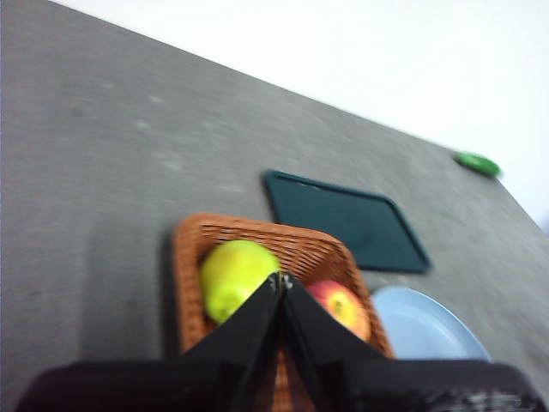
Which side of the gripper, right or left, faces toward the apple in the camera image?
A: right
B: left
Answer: A
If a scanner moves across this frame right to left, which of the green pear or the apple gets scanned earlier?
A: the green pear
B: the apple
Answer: B
